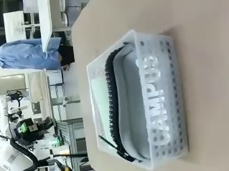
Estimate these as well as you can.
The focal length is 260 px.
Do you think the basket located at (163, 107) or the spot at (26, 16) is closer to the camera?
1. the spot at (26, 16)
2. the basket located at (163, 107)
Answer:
2
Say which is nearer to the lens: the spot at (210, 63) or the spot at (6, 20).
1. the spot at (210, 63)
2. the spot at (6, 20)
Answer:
1
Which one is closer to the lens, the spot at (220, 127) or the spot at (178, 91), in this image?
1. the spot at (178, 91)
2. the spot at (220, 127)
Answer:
2
